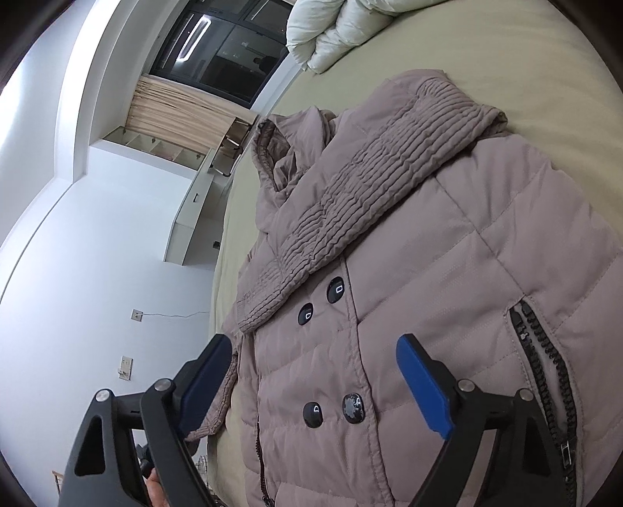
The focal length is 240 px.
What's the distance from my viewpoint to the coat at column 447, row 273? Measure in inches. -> 5.0 inches, roughly.
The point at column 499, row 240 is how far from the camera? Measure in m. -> The camera is 0.101 metres from the point at column 499, row 240.
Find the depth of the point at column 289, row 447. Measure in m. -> It's roughly 0.191 metres from the lens.
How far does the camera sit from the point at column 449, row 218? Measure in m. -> The camera is 0.134 metres from the point at column 449, row 218.
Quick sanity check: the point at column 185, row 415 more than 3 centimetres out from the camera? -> yes
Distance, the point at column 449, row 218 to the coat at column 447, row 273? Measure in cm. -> roughly 3.6 centimetres
